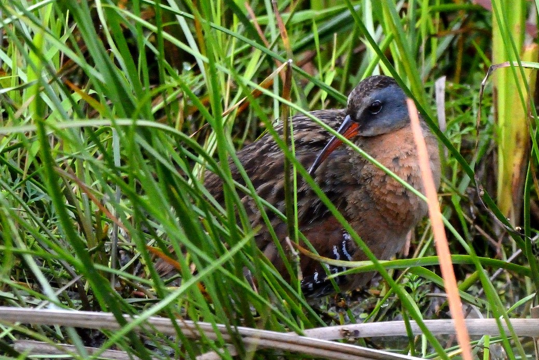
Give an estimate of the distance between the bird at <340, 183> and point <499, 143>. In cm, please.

roughly 11.0 centimeters

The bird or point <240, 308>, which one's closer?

That's point <240, 308>.

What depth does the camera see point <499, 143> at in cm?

64.3 centimeters or so.

